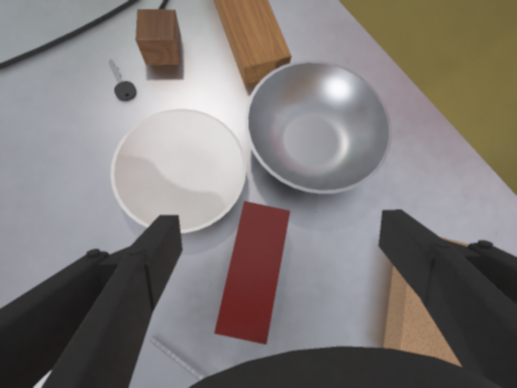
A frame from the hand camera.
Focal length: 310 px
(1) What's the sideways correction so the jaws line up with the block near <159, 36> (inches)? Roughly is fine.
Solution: 4 inches to the left
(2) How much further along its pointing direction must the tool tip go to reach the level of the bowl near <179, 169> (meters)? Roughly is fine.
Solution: 0.16 meters
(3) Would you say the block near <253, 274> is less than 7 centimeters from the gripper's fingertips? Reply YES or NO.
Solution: NO
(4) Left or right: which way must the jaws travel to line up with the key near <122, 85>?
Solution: left
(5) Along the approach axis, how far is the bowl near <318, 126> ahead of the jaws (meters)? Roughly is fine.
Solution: 0.19 meters
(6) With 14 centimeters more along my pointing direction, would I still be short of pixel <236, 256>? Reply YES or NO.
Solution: NO
